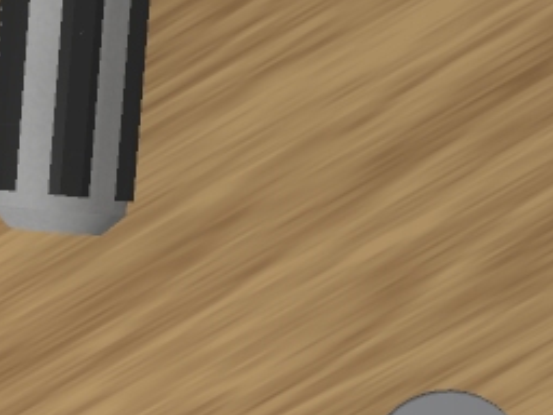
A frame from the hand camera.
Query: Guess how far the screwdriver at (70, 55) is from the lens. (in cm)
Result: 11.9 centimeters
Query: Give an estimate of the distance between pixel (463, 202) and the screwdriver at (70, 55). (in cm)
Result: 6.0 centimeters
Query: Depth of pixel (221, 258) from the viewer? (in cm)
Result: 13.9 centimeters
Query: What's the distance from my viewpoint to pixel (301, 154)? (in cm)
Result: 13.9 centimeters
